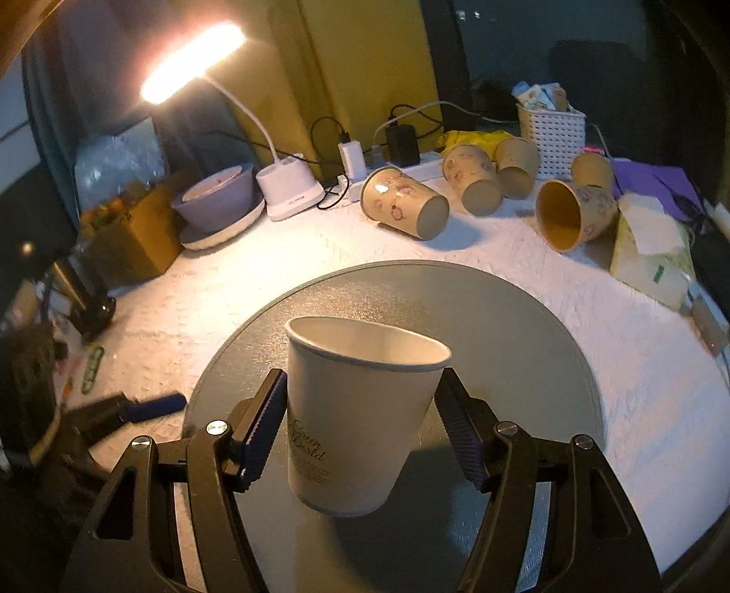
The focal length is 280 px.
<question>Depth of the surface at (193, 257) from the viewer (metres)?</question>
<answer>~0.41 m</answer>
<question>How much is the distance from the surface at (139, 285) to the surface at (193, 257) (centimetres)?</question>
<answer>~13 cm</answer>
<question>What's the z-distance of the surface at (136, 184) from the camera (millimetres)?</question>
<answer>~361 mm</answer>
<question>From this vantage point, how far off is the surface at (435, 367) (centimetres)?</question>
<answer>~9 cm</answer>
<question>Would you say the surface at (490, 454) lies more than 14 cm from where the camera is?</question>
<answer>no</answer>
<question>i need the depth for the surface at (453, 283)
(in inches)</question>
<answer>~9 in</answer>
